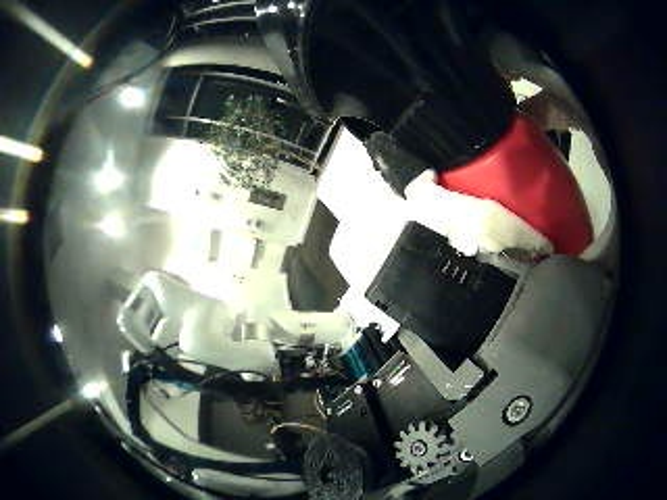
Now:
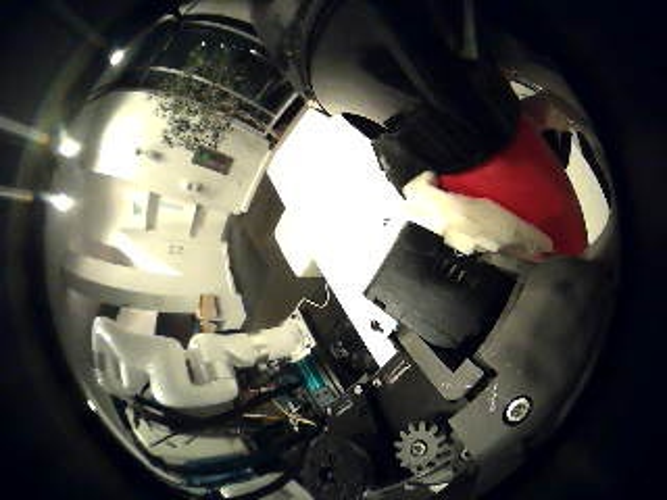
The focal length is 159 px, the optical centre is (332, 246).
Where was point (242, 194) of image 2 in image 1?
[297, 227]
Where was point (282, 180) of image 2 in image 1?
[329, 196]
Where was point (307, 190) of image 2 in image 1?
[351, 195]
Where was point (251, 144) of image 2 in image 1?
[299, 179]
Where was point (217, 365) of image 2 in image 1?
[259, 328]
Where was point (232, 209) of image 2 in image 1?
[289, 241]
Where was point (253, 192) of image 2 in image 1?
[307, 224]
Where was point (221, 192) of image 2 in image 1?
[278, 226]
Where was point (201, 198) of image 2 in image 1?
[259, 233]
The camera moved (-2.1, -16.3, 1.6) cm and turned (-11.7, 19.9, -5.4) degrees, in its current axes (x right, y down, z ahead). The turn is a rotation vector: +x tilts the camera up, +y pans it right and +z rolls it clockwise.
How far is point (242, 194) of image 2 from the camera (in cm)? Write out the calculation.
In image 1: (297, 227)
Lens distortion: too large to triangulate
Depth by eye ≈ 275.0 cm
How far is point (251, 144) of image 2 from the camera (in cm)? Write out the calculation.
In image 1: (299, 179)
Lens distortion: too large to triangulate
Depth by eye ≈ 241.2 cm
